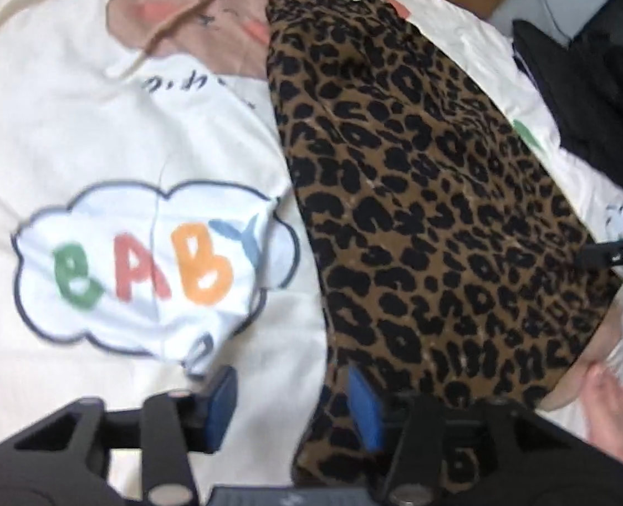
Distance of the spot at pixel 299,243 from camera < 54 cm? Yes.
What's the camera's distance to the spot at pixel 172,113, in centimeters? The spot at pixel 172,113 lies at roughly 25.8 cm from the camera.
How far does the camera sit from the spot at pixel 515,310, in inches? The spot at pixel 515,310 has a depth from the camera of 10.4 in.
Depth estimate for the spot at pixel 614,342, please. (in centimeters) In camera coordinates, the spot at pixel 614,342 has a depth of 30.4 cm.
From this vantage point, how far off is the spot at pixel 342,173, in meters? From where the picture was taken, the spot at pixel 342,173 is about 0.251 m away.
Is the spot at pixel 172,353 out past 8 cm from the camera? Yes.
